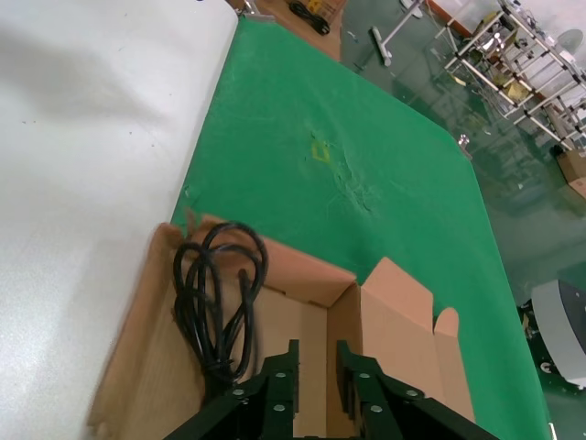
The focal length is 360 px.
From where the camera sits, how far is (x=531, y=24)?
374.8 cm

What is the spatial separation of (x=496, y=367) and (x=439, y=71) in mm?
3914

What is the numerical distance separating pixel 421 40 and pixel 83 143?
4.353 metres

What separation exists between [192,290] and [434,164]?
0.591 metres

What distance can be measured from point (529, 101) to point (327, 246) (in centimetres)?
520.8

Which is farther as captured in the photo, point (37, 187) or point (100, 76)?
point (100, 76)

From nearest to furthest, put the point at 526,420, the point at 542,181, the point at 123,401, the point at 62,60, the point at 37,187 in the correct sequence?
the point at 123,401 < the point at 37,187 < the point at 62,60 < the point at 526,420 < the point at 542,181

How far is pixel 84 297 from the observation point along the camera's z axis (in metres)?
0.290

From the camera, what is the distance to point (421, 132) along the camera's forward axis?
77.4 cm

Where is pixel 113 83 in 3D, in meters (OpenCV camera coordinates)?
(-0.210, -0.161, 0.413)

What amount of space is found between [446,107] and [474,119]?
0.454 m

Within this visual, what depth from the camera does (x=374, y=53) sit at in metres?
3.131

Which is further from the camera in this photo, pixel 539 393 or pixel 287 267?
pixel 539 393

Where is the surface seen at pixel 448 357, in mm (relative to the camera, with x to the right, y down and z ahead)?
(203, 179, 472)

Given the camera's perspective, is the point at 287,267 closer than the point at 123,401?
No

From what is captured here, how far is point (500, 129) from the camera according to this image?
382.2cm

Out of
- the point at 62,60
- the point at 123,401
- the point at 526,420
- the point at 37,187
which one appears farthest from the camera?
the point at 526,420

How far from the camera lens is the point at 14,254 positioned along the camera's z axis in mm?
279

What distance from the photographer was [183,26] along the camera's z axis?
535 millimetres

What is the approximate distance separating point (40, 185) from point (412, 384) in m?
0.424

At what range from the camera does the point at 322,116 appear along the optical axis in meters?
0.599

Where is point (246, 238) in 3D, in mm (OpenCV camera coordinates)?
(-45, 15, 332)

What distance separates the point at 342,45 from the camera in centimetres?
289.1
